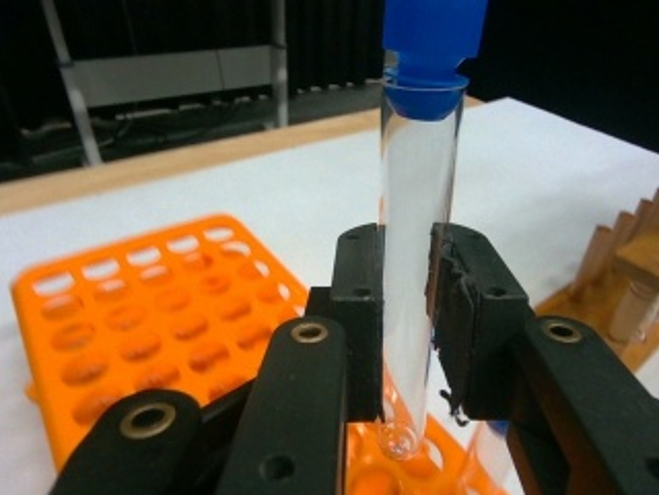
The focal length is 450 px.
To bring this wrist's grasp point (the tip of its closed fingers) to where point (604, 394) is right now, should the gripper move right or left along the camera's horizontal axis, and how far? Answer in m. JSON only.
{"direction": "right", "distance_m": 0.016}

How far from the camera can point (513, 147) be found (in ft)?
1.773

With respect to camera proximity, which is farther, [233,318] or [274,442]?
[233,318]

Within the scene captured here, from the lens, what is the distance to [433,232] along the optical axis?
74mm

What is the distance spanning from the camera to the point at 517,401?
2.89 inches

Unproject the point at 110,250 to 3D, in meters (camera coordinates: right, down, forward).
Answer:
(-0.124, 0.002, 0.265)

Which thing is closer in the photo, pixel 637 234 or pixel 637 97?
pixel 637 234

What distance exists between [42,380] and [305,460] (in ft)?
0.621

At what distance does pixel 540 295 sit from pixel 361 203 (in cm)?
17.6

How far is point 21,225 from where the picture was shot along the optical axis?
1.198ft

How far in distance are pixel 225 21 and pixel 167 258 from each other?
203.1 cm

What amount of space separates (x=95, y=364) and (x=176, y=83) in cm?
172.2

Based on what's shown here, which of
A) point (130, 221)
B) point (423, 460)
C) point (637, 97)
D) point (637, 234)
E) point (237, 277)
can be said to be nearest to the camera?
point (423, 460)

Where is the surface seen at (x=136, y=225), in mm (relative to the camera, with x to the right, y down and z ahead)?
(-153, -17, 372)

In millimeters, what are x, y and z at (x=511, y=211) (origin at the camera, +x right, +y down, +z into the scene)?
(175, -34, 415)

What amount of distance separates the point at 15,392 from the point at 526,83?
1.284 m

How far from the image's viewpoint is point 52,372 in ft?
0.647

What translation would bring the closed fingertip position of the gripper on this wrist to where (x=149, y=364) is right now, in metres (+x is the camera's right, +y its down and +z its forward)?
(-0.097, 0.043, 0.090)

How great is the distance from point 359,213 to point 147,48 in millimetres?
1822

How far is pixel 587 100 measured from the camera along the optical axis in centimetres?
103.4

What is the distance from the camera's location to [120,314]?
0.751ft

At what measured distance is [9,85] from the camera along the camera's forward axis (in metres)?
1.854

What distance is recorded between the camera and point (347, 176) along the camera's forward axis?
0.456 metres

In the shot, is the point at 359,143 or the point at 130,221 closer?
the point at 130,221

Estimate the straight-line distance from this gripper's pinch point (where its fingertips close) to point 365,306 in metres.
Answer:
0.038

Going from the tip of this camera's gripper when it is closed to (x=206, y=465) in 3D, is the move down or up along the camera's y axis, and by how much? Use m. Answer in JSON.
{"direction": "down", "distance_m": 0.022}

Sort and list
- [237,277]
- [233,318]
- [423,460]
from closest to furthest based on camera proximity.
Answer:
1. [423,460]
2. [233,318]
3. [237,277]
